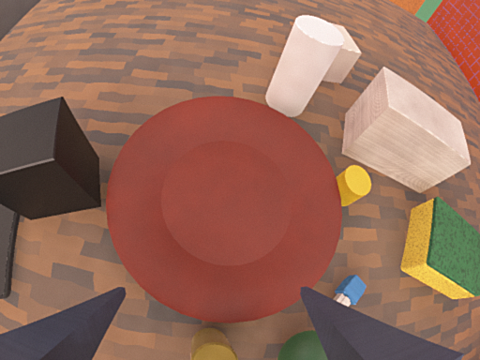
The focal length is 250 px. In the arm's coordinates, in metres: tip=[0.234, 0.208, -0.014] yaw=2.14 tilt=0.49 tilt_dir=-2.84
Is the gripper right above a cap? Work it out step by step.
Cap: at (352, 184)
Spot straight below the gripper: (208, 292)
Offset right in the image ≈ 0.110 m
Offset up in the image ≈ 0.072 m
Image right, in the arm's axes = (cos(yaw), sin(yaw)) = (cos(2.14), sin(2.14)) = (-0.539, 0.842)
Image up, in the arm's axes = (-sin(yaw), cos(yaw)) = (-0.842, -0.539)
Move = offset right × image right + offset up × image up = 0.110 × (-0.539, 0.842) + 0.072 × (-0.842, -0.539) = (-0.120, 0.054) m
Target = tip + move = (0.234, 0.208) + (-0.120, 0.054) = (0.114, 0.262) m
Distance to move = √((-0.120)² + 0.054²) = 0.132 m
Lined up (within 0.02 m)? 0.132 ≥ 0.02, so no
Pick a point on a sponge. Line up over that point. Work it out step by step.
Sponge: at (442, 250)
Spot straight below the gripper: (208, 292)
Offset right in the image ≈ 0.196 m
Offset up in the image ≈ 0.008 m
Image right, in the arm's axes = (cos(yaw), sin(yaw)) = (cos(2.14), sin(2.14)) = (-0.539, 0.842)
Image up, in the arm's axes = (-sin(yaw), cos(yaw)) = (-0.842, -0.539)
Move = offset right × image right + offset up × image up = 0.196 × (-0.539, 0.842) + 0.008 × (-0.842, -0.539) = (-0.112, 0.161) m
Target = tip + move = (0.234, 0.208) + (-0.112, 0.161) = (0.122, 0.369) m
Distance to move = √((-0.112)² + 0.161²) = 0.196 m
Already lined up (within 0.02 m)? 0.196 ≥ 0.02, so no
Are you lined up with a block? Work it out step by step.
Block: at (404, 133)
Spot straight below the gripper: (208, 292)
Offset right in the image ≈ 0.153 m
Offset up in the image ≈ 0.105 m
Image right, in the arm's axes = (cos(yaw), sin(yaw)) = (cos(2.14), sin(2.14)) = (-0.539, 0.842)
Image up, in the arm's axes = (-sin(yaw), cos(yaw)) = (-0.842, -0.539)
Move = offset right × image right + offset up × image up = 0.153 × (-0.539, 0.842) + 0.105 × (-0.842, -0.539) = (-0.171, 0.072) m
Target = tip + move = (0.234, 0.208) + (-0.171, 0.072) = (0.063, 0.280) m
Distance to move = √((-0.171)² + 0.072²) = 0.186 m
Lined up (within 0.02 m)? 0.186 ≥ 0.02, so no
